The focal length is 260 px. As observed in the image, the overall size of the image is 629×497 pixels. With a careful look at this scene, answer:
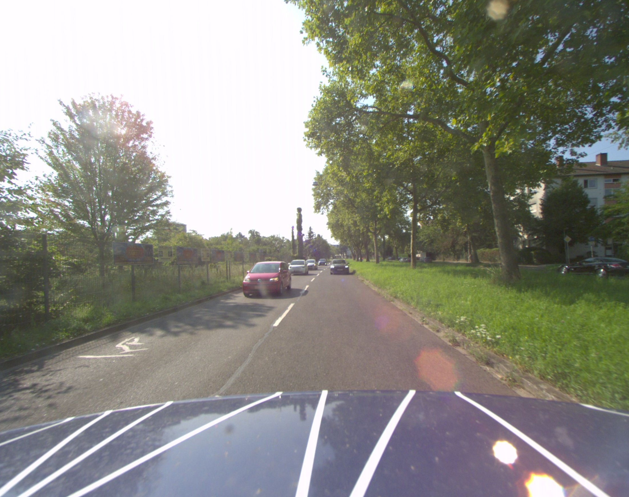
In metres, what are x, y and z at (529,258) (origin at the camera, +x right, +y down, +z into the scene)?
(28.65, 1.37, 33.15)

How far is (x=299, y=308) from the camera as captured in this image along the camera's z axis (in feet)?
28.4

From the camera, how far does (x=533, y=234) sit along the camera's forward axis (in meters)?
35.8

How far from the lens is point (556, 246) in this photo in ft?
117

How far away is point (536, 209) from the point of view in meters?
38.1

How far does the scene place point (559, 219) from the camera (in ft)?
107

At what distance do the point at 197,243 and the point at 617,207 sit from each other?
161 ft

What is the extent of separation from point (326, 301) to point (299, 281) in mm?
8878

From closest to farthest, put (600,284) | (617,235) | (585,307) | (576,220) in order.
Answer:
1. (585,307)
2. (600,284)
3. (617,235)
4. (576,220)

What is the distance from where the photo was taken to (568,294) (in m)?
6.65

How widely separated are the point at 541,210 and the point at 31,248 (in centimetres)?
5054

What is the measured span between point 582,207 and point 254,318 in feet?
154

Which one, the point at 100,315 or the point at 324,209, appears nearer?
the point at 100,315

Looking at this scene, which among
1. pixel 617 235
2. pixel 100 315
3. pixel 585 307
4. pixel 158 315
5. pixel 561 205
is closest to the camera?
pixel 585 307

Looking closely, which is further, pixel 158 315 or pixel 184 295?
pixel 184 295

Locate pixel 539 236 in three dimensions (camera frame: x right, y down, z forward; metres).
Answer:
(32.03, -1.72, 35.45)

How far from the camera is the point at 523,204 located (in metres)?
31.7

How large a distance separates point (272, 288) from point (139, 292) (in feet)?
14.7

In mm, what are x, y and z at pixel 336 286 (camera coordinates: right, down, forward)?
(1285, 2227, 14802)

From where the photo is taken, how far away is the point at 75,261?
21.8 ft

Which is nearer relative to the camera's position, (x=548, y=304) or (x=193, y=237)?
(x=548, y=304)

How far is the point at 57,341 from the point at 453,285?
1137 cm

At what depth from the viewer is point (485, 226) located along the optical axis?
142 ft
